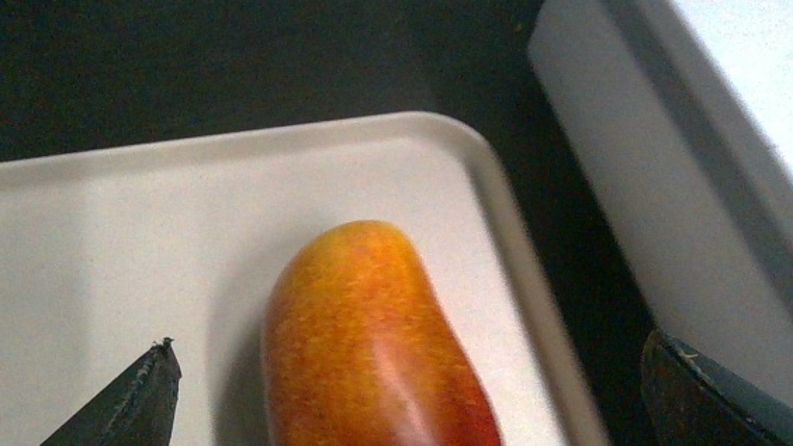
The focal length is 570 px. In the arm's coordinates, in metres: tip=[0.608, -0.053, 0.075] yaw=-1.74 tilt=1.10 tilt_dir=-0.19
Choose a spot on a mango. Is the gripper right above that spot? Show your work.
Mango: at (378, 410)
Where the gripper would land: (391, 418)
Error right in the image: about -0.002 m
Error up in the image: about 0.002 m
Image right, in the arm's axes = (cos(yaw), sin(yaw)) = (cos(-1.74), sin(-1.74)) = (-0.168, -0.986)
Image up, in the arm's axes = (-sin(yaw), cos(yaw)) = (0.986, -0.168)
Move = error right * image right + error up * image up = -0.002 * (-0.168, -0.986) + 0.002 * (0.986, -0.168) = (0.002, 0.002) m
Goal = tip + move = (0.608, -0.053) + (0.002, 0.002) = (0.610, -0.051) m
Distance to move = sqrt(0.002^2 + 0.002^2) = 0.003 m
Lined up (within 0.02 m)? 0.003 < 0.02, so yes
